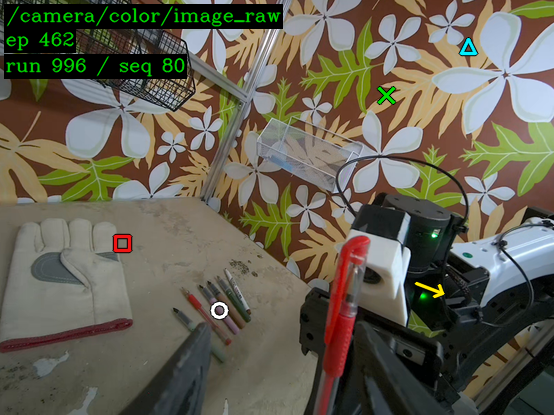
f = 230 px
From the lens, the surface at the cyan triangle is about 553 millimeters away.
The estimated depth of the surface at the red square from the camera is 487 millimeters.
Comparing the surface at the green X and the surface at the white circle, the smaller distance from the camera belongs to the surface at the white circle.
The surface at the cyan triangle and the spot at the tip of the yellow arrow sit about 623 millimeters from each other.
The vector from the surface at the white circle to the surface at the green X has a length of 659 millimeters.
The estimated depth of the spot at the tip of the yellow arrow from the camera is 241 millimeters.
